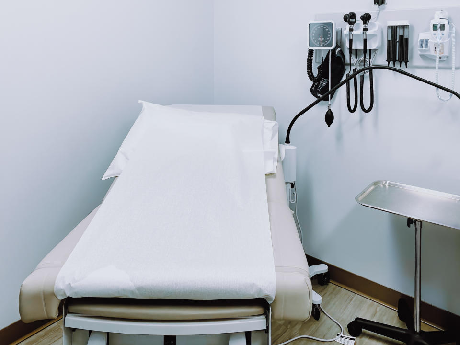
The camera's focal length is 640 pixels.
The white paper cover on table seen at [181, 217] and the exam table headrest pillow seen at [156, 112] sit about 2.0ft from each other.
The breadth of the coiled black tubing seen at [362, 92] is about 0.2ft.
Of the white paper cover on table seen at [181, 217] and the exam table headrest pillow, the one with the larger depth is the exam table headrest pillow.
